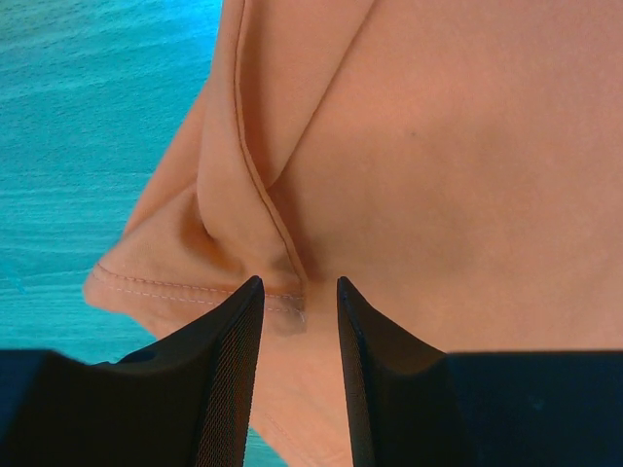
Input: If I'm looking through this camera, how far away is the spot at pixel column 78, row 104? I need it in centimeters. Leave out the unit.
Output: 15.3
Input: From where this photo was taken, how far away is the spot at pixel column 570, row 241? I need it in centimeters. Leave out the unit.
Output: 14.0
Input: whats closer to the camera the spot at pixel column 494, row 28 or the spot at pixel column 430, row 211
Output: spot at pixel column 494, row 28
Input: What's the depth to the spot at pixel column 335, row 48? I need it in centimeters. Leave out the unit.
Output: 11.9
Input: Does the spot at pixel column 121, row 331 appear closer to the camera than the spot at pixel column 315, row 62 in this picture?
Output: no
